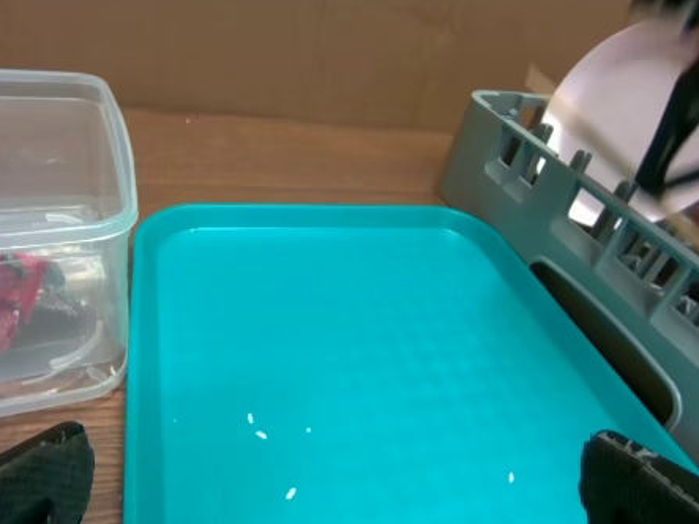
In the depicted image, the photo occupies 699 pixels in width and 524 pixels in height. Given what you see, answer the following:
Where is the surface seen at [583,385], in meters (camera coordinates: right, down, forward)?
(0.156, 0.083, 0.343)

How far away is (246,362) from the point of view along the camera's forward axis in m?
0.299

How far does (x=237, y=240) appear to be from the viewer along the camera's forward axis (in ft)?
1.280

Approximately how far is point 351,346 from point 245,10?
38.0 cm

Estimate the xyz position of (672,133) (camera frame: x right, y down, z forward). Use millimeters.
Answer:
(190, -75, 303)

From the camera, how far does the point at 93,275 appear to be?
0.747 feet

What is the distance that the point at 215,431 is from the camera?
259mm

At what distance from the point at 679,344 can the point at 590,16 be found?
47.3 centimetres

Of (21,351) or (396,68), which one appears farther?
(396,68)

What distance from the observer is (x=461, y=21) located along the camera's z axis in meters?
0.586

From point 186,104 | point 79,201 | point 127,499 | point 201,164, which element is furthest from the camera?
point 186,104

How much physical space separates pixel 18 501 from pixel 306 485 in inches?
7.52

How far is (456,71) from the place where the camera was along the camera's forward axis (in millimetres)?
623

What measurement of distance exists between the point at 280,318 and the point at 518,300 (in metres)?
0.191

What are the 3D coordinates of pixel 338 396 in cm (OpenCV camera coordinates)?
(-0.7, 7.7, 29.3)

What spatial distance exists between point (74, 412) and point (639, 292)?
13.65 inches

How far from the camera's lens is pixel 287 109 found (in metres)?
0.596

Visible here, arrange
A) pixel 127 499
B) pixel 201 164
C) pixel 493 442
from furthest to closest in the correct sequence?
pixel 201 164 > pixel 493 442 > pixel 127 499

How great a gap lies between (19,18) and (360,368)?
46.0 cm

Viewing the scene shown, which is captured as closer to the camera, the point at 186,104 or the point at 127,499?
the point at 127,499

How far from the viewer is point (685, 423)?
31.0 cm

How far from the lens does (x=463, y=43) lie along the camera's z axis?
1.977 feet

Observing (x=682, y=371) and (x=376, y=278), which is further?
(x=376, y=278)
